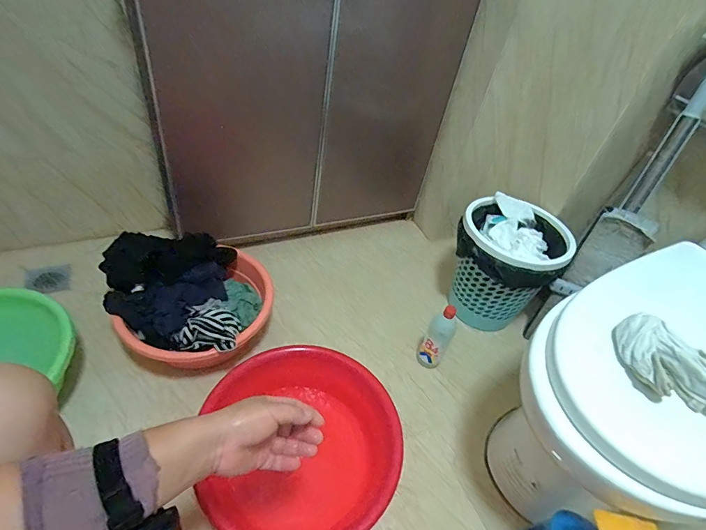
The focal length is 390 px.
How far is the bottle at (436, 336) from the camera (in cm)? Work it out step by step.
Endpoints: (454, 306), (422, 366)
True size ≈ 16.1 cm
Size in the image = √((454 − 422)² + (366 − 306)²) = 68 px
Distance from the camera = focal length × true size ÷ size in the image = 390 × 16.1 ÷ 68 = 92.3 cm
